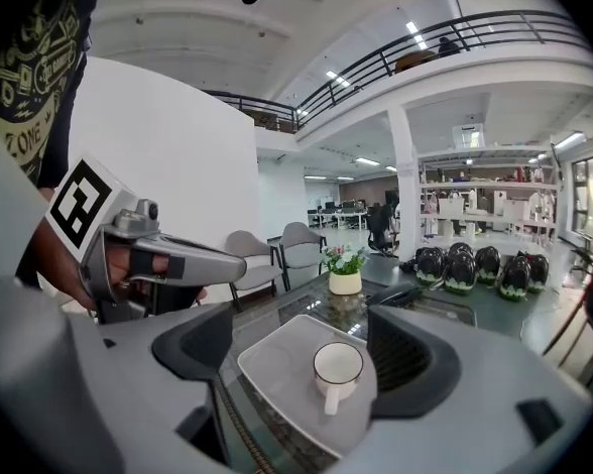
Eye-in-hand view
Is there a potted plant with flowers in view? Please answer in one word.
Yes
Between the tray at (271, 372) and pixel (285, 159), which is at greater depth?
pixel (285, 159)
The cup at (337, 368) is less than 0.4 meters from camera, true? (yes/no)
Yes.
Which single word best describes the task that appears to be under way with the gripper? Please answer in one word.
Grasping
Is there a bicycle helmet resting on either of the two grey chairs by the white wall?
No, both chairs are empty.
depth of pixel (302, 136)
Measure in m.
3.21
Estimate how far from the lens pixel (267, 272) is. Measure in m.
1.33
